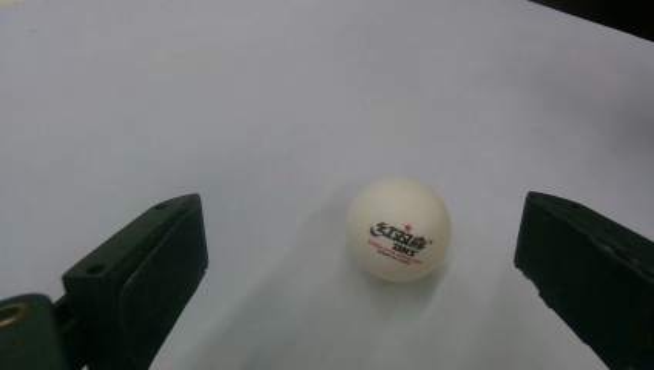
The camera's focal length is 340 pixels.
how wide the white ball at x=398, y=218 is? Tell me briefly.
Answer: 3.5 centimetres or so.
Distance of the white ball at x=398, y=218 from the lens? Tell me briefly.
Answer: About 11.2 centimetres from the camera.
